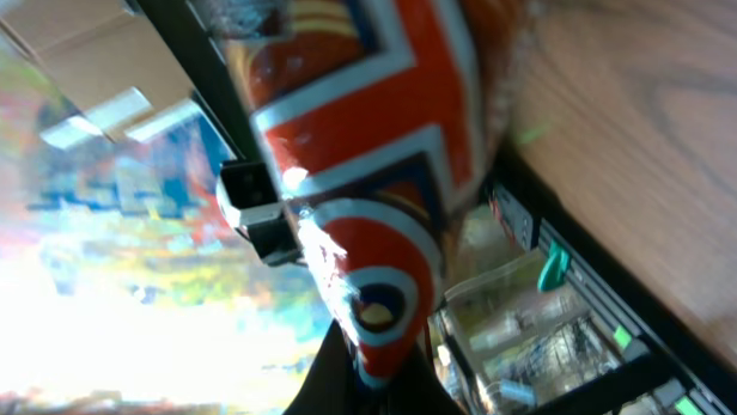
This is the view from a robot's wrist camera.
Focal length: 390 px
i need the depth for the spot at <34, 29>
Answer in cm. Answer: I'd estimate 65.5 centimeters.
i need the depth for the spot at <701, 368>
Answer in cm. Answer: I'd estimate 28.0 centimeters.
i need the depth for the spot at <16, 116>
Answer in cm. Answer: I'd estimate 74.1 centimeters.
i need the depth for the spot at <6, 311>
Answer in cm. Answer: I'd estimate 107.5 centimeters.
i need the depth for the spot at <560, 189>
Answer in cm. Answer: I'd estimate 36.8 centimeters.
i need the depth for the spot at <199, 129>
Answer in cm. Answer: I'd estimate 90.4 centimeters.
